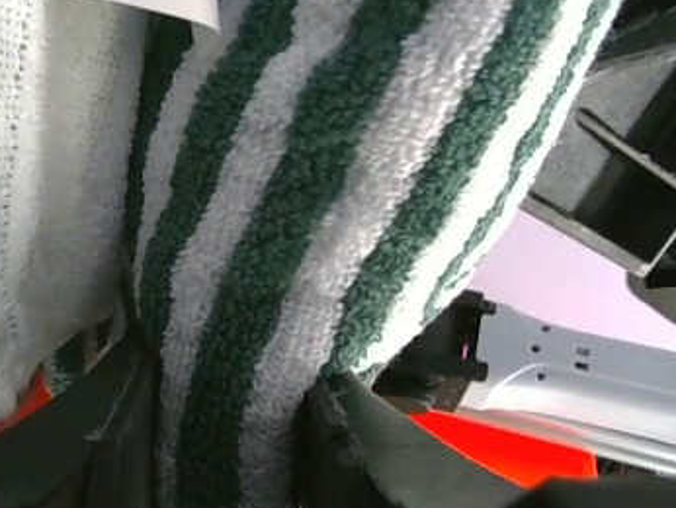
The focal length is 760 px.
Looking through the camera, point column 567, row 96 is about twelve centimetres away.
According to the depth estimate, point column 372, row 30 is ten centimetres from the camera.
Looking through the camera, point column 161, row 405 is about twelve centimetres away.
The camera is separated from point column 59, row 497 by six centimetres.
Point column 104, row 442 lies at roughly eight centimetres from the camera.
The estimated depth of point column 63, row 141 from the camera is eleven centimetres.
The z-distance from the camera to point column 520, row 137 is twelve centimetres.
